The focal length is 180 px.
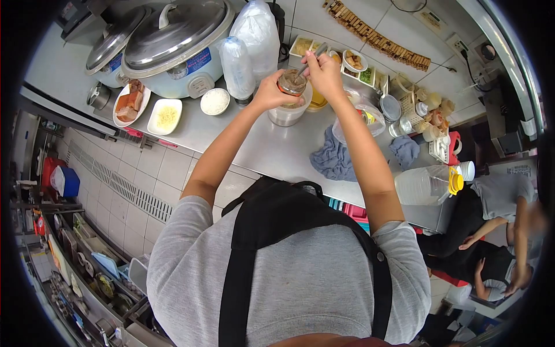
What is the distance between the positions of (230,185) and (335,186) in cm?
96.2

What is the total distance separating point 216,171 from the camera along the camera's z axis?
36.0cm

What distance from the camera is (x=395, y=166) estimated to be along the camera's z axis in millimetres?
662

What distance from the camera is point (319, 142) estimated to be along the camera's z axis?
2.239ft

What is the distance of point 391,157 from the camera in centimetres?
66.4

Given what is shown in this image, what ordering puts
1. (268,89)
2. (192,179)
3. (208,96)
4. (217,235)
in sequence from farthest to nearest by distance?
(208,96)
(268,89)
(192,179)
(217,235)

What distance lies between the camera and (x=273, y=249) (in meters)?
0.21

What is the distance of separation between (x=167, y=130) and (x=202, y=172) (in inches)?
15.35

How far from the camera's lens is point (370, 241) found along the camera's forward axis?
0.809 feet

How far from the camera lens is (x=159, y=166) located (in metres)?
1.33

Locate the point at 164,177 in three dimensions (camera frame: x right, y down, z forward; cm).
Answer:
(-102.1, 3.3, 131.8)

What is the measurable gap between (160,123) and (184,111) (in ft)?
0.36

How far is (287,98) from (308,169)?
321 mm

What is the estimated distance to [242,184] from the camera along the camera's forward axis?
4.604 feet

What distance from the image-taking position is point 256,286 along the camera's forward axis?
0.15 metres

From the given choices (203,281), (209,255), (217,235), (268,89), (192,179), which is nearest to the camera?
(203,281)

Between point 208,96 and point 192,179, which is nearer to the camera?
point 192,179

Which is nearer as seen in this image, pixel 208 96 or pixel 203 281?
pixel 203 281

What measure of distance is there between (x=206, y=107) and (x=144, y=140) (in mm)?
1103

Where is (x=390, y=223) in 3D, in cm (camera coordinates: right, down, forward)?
(18.4, 8.5, 25.1)

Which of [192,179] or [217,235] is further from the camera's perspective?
[192,179]

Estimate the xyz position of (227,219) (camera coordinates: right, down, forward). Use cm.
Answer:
(-7.8, 6.7, 24.3)

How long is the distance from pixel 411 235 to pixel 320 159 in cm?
41.9
